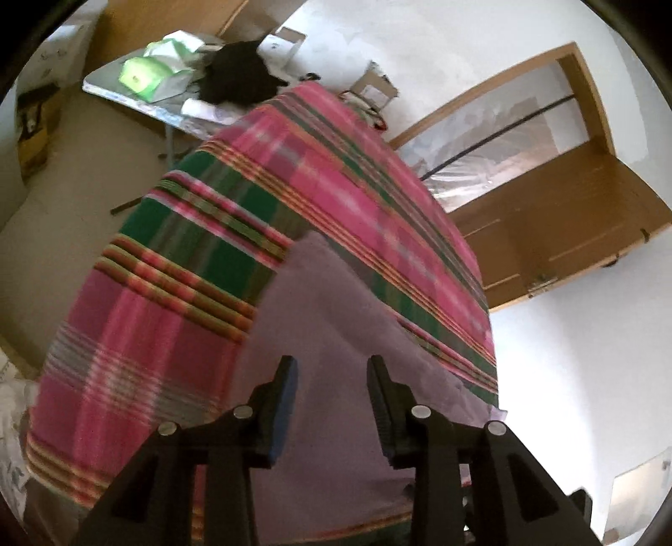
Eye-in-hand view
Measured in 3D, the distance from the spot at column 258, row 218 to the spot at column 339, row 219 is 110 mm.
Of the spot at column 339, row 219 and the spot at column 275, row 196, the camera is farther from the spot at column 339, row 219.
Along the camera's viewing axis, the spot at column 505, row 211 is 1421 mm out.
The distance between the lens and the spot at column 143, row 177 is 760 mm.
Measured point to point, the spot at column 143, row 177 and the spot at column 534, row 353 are 2076 mm apart.
